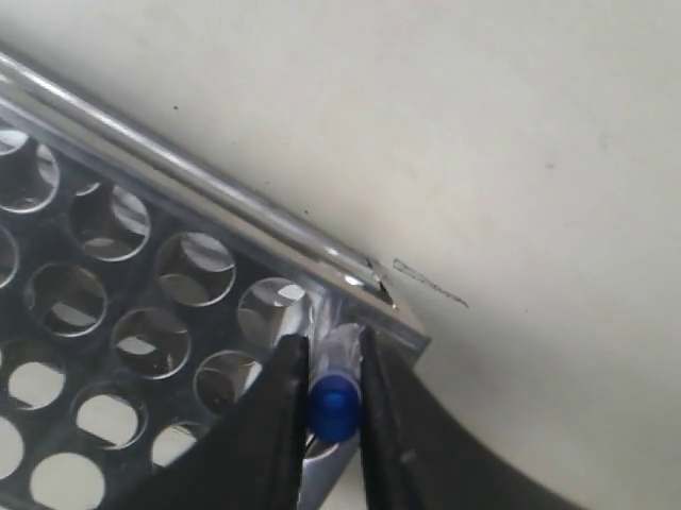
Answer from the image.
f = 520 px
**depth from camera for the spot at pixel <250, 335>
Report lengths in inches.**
6 inches.

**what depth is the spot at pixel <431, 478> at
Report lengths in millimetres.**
66 millimetres.

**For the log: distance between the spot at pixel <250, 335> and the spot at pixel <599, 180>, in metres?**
0.18 metres.

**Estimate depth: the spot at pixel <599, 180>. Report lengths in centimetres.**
24 centimetres.

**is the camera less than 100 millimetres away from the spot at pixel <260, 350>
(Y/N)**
N.

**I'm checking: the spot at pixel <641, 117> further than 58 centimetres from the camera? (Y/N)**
N.

